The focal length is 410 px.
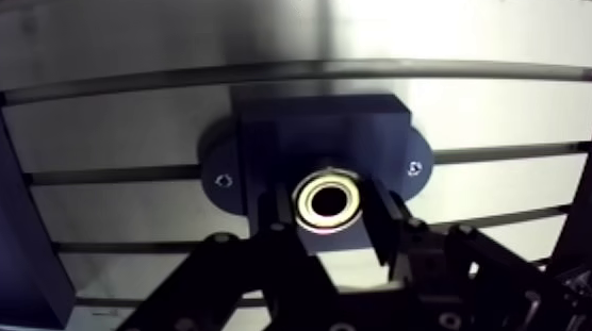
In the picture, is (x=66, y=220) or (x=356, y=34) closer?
(x=356, y=34)

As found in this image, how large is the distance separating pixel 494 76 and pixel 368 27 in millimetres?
79

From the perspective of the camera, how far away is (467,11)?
0.177m

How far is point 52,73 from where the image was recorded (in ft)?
0.555

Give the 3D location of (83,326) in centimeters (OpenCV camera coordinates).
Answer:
(-15.5, 12.1, 25.6)

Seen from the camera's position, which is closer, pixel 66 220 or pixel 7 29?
pixel 7 29

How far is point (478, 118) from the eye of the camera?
0.207 m

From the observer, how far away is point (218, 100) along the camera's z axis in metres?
0.187

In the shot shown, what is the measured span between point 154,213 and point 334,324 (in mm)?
156

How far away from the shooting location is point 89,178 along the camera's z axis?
0.205 m

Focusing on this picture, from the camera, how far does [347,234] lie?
0.649 ft

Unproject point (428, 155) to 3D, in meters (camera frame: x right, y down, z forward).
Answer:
(0.068, -0.005, 0.203)

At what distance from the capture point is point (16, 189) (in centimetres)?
18.4

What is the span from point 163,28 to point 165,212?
10.0 centimetres

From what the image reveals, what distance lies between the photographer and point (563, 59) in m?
0.194

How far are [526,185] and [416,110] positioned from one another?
0.338 ft

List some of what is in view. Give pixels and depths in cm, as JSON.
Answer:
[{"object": "small mount", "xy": [324, 138], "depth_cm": 17.5}]

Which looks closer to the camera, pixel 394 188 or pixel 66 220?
pixel 394 188
